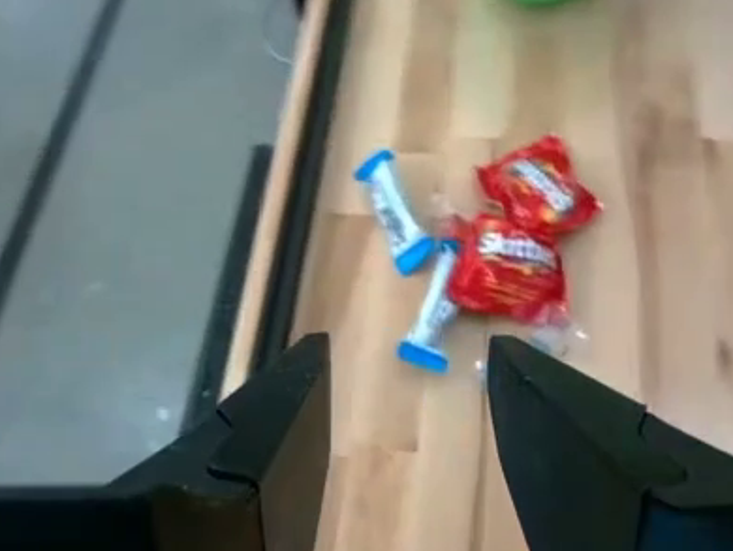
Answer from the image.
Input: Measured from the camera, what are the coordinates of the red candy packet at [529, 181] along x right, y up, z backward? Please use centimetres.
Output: (11.8, 5.0, -41.8)
